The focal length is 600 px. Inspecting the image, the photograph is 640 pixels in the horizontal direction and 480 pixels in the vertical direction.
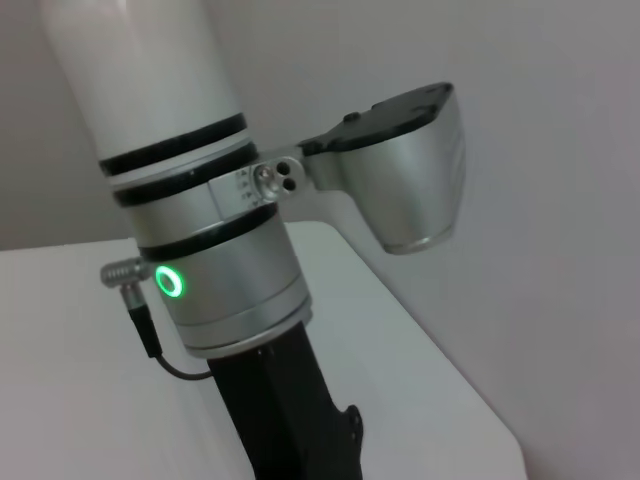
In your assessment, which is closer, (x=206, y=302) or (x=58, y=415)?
(x=206, y=302)

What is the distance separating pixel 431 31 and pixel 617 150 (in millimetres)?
235

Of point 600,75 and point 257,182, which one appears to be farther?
point 600,75

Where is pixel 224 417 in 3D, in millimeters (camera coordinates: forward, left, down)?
(515, 87, 149)

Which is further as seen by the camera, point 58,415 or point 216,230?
point 58,415

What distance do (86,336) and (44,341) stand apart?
3.5 centimetres

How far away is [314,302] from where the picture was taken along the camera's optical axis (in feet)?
2.222

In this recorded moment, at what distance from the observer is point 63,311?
59.2 centimetres

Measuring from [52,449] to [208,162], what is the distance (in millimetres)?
338

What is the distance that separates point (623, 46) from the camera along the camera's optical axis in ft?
1.378

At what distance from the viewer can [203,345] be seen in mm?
258

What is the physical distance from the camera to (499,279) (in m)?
0.560

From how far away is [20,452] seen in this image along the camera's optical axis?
1.495 ft

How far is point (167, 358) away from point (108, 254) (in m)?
0.174

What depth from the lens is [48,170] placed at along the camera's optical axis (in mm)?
1278

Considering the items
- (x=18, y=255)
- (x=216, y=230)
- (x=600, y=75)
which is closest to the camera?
(x=216, y=230)

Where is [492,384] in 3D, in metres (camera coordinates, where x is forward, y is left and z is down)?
(0.585, -0.159, 0.138)

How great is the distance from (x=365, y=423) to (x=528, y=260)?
0.202 meters

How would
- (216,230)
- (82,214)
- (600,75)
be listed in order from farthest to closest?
(82,214), (600,75), (216,230)

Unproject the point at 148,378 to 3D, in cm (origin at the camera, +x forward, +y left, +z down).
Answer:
(53.7, 15.7, 12.1)

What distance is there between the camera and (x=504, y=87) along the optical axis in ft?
1.721

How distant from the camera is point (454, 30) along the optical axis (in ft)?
1.859

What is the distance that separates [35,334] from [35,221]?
2.861ft
